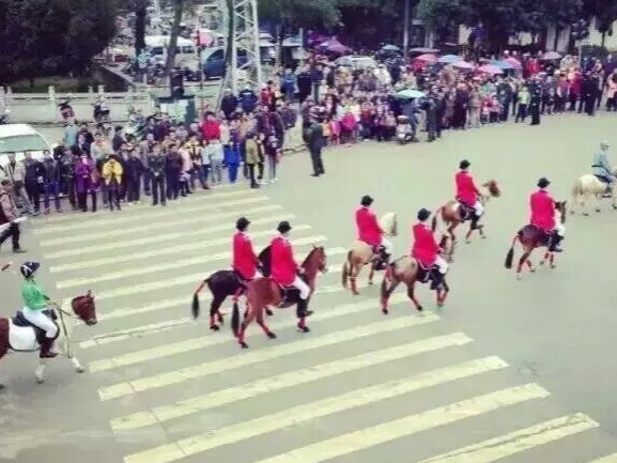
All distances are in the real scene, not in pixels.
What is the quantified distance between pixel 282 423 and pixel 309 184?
12066 millimetres

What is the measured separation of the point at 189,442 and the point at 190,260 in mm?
6793

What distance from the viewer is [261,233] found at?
59.0ft

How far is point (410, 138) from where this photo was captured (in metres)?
26.3

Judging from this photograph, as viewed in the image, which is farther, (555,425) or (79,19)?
(79,19)

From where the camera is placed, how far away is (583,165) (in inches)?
903

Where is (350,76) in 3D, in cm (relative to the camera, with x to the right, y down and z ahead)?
(158, -588, 3317)

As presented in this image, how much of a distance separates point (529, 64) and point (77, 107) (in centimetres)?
1837

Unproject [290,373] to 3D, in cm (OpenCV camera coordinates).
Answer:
(-24, 189, 1164)

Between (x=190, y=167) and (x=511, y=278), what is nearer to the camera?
(x=511, y=278)

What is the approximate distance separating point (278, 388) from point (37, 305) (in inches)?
127

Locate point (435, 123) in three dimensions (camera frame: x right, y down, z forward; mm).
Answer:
(3856, -3272, 26424)

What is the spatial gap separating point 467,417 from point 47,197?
42.3ft

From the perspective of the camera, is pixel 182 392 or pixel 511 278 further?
pixel 511 278

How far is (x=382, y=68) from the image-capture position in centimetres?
3434

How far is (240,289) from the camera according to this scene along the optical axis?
1278 centimetres

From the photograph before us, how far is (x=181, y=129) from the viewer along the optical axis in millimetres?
23727

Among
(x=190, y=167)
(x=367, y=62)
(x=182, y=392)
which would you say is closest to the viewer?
(x=182, y=392)

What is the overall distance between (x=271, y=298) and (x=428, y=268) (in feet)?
8.46

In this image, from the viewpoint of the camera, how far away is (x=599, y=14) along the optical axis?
4202 centimetres

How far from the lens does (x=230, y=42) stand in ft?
101

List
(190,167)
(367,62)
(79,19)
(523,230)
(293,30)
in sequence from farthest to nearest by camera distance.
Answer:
(293,30)
(367,62)
(79,19)
(190,167)
(523,230)

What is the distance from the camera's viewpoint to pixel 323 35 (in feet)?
172
